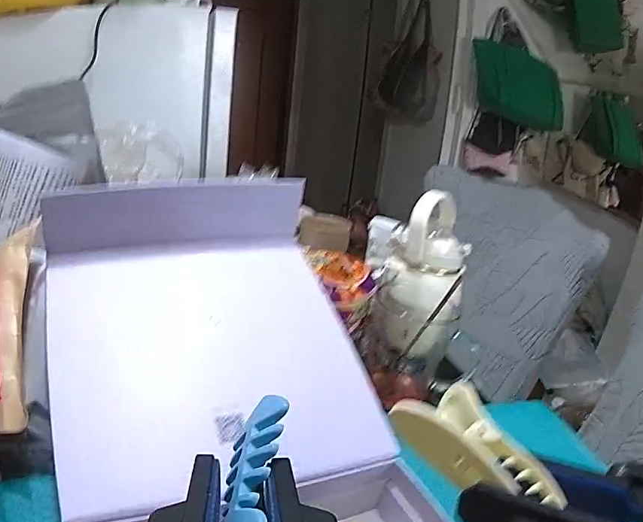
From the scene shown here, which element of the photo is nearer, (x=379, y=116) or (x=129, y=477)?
(x=129, y=477)

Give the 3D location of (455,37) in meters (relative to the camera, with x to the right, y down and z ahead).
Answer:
(0.597, -0.963, 1.763)

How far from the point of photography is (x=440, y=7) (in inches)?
73.79

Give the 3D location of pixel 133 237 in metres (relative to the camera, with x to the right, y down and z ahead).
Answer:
(-0.152, -0.023, 0.357)

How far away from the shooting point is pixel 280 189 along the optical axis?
1.329 feet

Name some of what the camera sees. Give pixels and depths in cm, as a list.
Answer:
- blue toothed hair clip (256, 443): 11.5 cm
- cream clip (458, 435): 13.1 cm
- open lilac box (419, 520): 27.0 cm

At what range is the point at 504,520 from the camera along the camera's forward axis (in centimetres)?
11.5

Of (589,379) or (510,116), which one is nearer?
(589,379)

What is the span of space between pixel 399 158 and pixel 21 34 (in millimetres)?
1921

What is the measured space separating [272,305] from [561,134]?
2.293 m

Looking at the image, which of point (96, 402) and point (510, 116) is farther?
point (510, 116)

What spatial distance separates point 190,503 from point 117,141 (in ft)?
1.908

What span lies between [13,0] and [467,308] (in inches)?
39.64

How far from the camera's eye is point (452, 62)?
70.22 inches

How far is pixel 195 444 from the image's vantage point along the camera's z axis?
0.832 ft

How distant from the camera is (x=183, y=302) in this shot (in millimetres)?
334

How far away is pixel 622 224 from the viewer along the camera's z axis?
1949 millimetres

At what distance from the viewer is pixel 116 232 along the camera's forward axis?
13.73 inches
